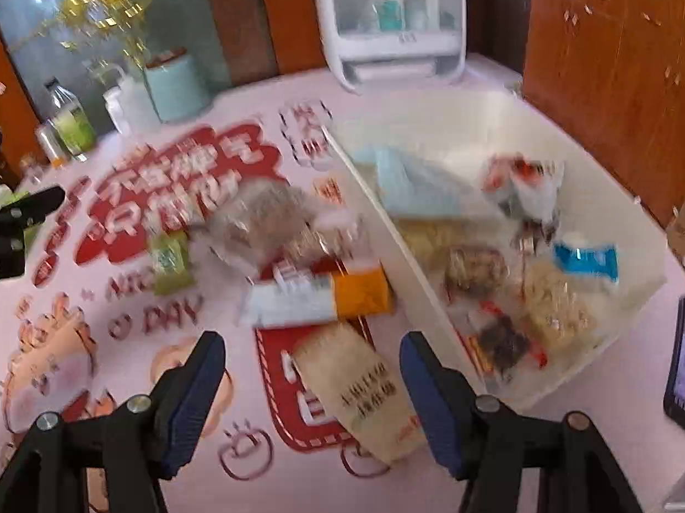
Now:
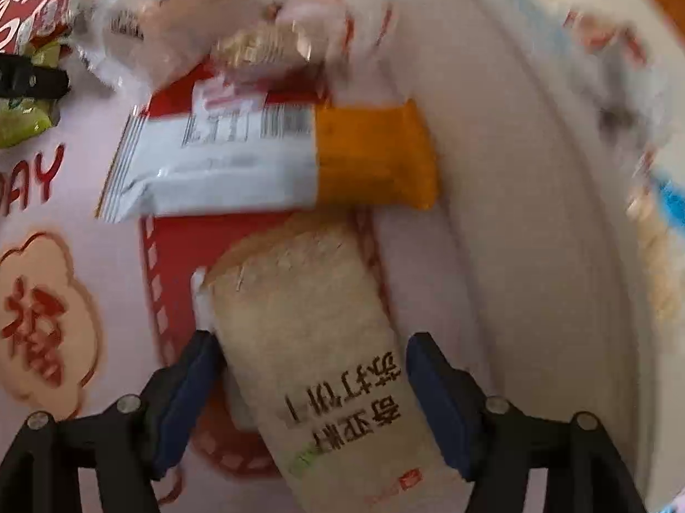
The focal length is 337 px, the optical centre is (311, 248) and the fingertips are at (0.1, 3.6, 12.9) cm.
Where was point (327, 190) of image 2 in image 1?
[340, 311]
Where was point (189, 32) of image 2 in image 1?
[270, 239]
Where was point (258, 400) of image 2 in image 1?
[328, 399]
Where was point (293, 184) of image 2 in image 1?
[325, 309]
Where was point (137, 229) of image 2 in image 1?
[253, 336]
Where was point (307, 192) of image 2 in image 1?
[331, 313]
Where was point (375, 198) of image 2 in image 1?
[363, 312]
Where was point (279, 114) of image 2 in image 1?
[317, 280]
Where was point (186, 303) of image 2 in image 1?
[279, 367]
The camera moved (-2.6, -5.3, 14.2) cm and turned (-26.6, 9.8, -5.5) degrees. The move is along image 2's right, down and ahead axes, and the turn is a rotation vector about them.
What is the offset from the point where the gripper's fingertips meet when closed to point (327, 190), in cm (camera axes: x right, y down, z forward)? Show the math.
Match in image 1: (340, 311)
Lens distortion: small
With the camera's turn undone = (340, 311) rotated by (26.6, -9.8, 5.5) degrees = (283, 151)
Disparity in x = 283 - 327 = -44 px
Pixels from centre = 283 - 311 = -28 px
Depth = (focal length × move right - pixels from centre × move ahead) / disparity = (337 × (-2.6) - (-28) × 14.2) / (-44) = (-876.2 - (-397.6)) / (-44) = -478.6 / (-44) = 10.9 cm
Right of the camera = (x - centre x) × depth / focal length = (327 - 311) × 10.9 / 337 = 0.5 cm
Down from the camera = (y - centre y) × depth / focal length = (190 - 248) × 10.9 / 337 = -1.9 cm
From the fingertips = (right, down, depth) - fingertips = (0.5, -1.9, 10.9) - (0.1, 3.6, 12.9) = (0.4, -5.5, -2.0) cm
Would the fingertips close on that exact spot? no
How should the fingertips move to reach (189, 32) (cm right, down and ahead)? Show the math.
Match in image 1: (270, 239)
Lens distortion: too large to triangulate
Depth by eye ≈ 11.3 cm
Right of the camera ≈ -5.1 cm
Down from the camera ≈ -9.0 cm
From the fingertips = (right, down, depth) - fingertips = (-5.1, -9.0, 11.3) - (0.1, 3.6, 12.9) = (-5.2, -12.6, -1.6) cm
Would the fingertips close on that exact spot? no
